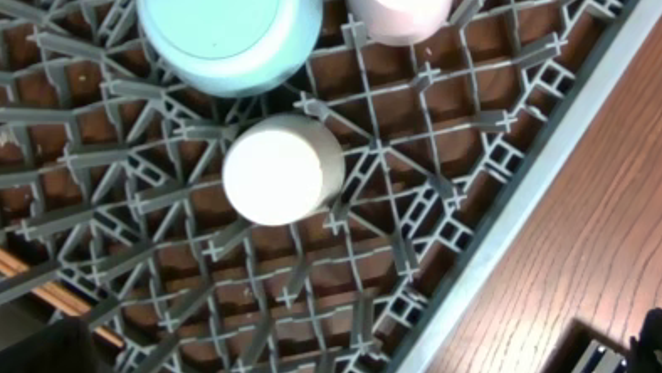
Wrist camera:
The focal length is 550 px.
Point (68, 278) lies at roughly 431 mm from the camera.
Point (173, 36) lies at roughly 325 mm from the camera.
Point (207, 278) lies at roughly 427 mm from the camera.
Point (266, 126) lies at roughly 313 mm from the camera.
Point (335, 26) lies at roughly 397 mm from the camera.
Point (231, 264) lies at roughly 427 mm from the camera.
